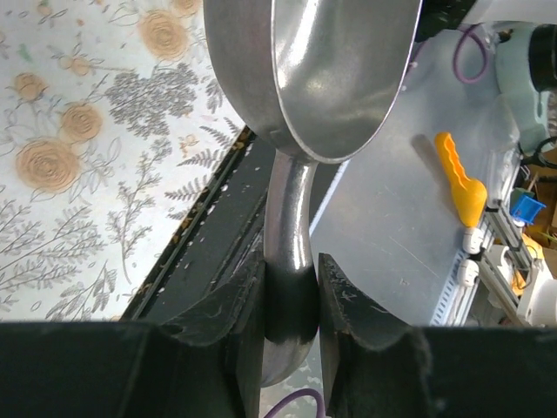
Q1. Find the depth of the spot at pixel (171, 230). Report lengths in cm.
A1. 35.0

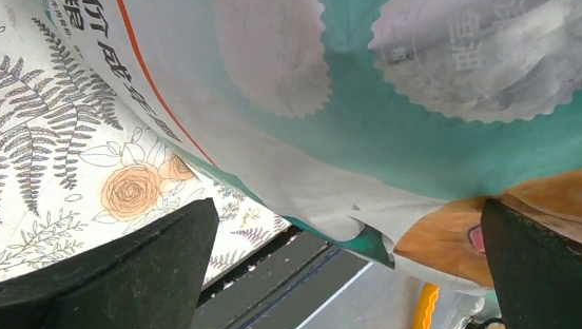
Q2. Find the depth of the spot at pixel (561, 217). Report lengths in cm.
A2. 12.0

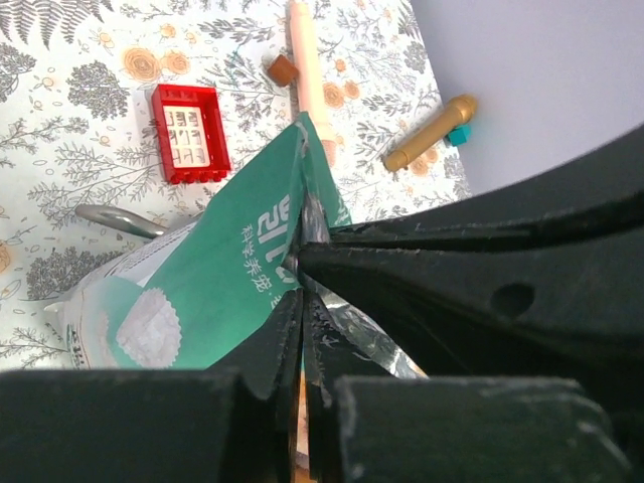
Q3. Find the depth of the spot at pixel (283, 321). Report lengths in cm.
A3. 11.1

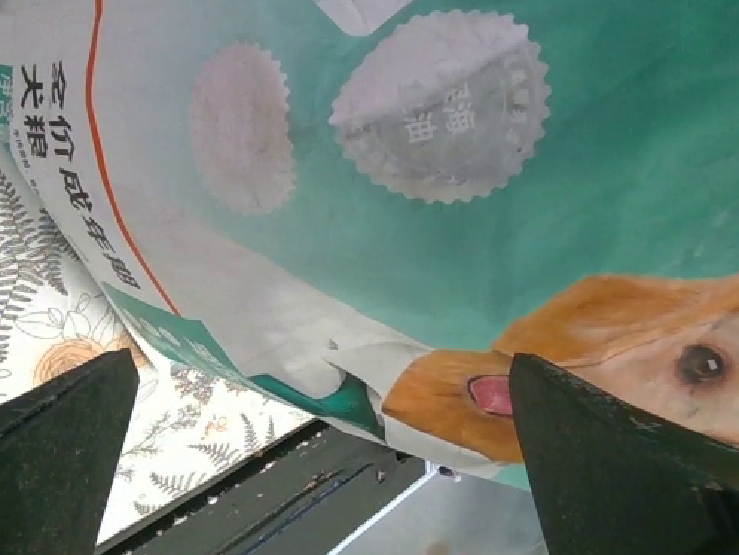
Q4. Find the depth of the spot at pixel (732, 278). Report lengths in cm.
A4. 14.3

